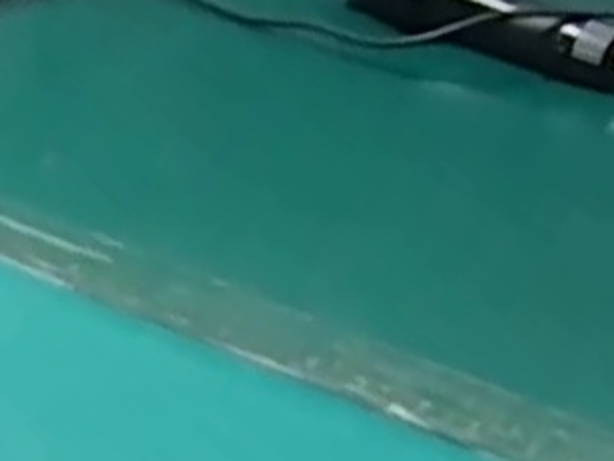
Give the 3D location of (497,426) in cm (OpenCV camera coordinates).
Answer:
(6.5, 6.7, 44.3)

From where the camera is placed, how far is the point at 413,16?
2.501 feet

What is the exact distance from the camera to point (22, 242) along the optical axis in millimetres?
543

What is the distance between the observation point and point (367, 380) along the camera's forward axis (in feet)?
1.53

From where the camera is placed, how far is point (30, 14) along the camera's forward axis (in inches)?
32.70

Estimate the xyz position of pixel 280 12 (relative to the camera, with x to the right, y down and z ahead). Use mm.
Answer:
(-17, -136, 792)

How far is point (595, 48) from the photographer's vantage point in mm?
695

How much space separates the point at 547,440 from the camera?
0.43 meters

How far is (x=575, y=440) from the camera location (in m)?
0.43

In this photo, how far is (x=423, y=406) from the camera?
0.45 m

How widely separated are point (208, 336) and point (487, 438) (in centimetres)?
11.4

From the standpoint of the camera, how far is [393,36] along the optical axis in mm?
754

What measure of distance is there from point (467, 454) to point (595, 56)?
0.33 metres

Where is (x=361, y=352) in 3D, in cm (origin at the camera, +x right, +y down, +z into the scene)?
(2.0, 4.5, 47.9)

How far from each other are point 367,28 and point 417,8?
0.111 feet
